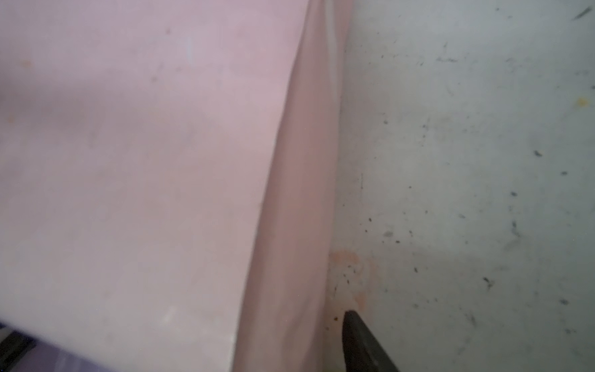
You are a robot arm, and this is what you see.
Of the spot at (441,136) and the spot at (471,353), which is a longer way from the camera? spot at (441,136)
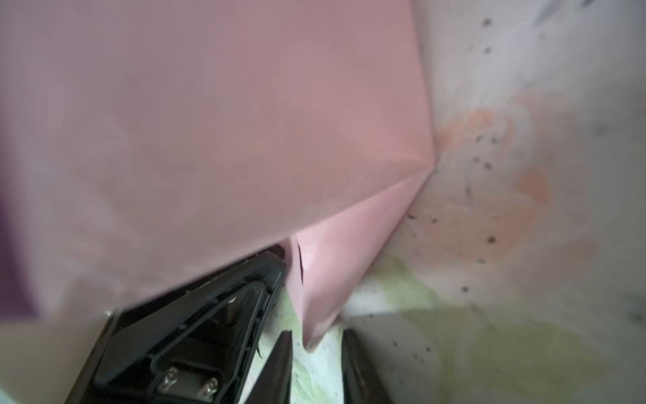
Of the spot at (418,77) and the spot at (120,337), which is a longer way from the camera? spot at (120,337)
